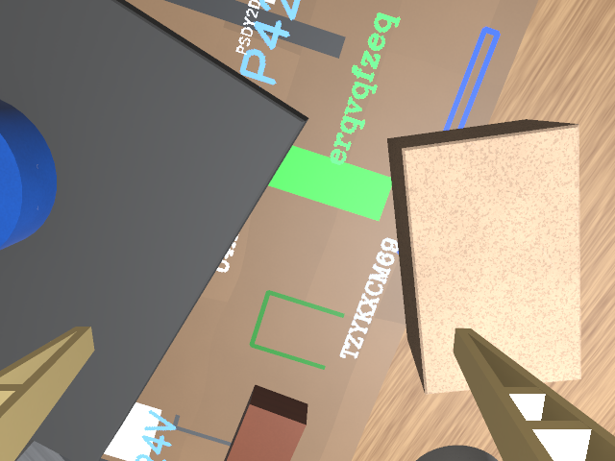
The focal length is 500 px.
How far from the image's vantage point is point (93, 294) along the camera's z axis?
187 millimetres

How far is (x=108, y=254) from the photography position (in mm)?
182

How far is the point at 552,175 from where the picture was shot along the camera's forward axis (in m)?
0.16

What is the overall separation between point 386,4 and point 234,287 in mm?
130

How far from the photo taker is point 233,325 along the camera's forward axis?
0.22 m

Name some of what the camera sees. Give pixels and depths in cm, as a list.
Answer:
- box [490, 246]: 16.3 cm
- block [268, 427]: 21.7 cm

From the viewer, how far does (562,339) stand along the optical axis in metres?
0.17

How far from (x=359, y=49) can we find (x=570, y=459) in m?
0.15

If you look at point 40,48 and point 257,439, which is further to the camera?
point 257,439

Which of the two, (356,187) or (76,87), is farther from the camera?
(356,187)

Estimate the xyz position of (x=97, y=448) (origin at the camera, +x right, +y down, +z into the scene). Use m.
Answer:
(-0.086, 0.089, 0.204)

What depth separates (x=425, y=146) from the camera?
6.14 inches

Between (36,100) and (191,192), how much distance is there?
60 mm

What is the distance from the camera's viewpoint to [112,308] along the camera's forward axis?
0.19m

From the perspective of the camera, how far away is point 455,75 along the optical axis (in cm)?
19.2

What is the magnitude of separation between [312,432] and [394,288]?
0.08 meters

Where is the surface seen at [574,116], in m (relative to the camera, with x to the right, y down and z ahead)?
(0.104, -0.044, 0.194)
